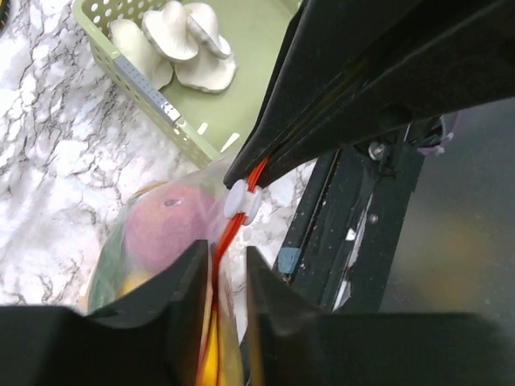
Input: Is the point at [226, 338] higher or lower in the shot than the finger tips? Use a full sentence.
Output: The point at [226, 338] is lower in the shot.
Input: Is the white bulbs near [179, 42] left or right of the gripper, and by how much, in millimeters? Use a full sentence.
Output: To be in line with the white bulbs near [179, 42], the fingertips should slide 55 mm left.
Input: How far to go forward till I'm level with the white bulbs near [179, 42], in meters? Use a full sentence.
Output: The white bulbs near [179, 42] lies ahead of the gripper tips, along the gripper axis, by 0.284 m.
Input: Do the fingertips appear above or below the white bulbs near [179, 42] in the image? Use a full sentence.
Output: The fingertips appear below the white bulbs near [179, 42] in the image.
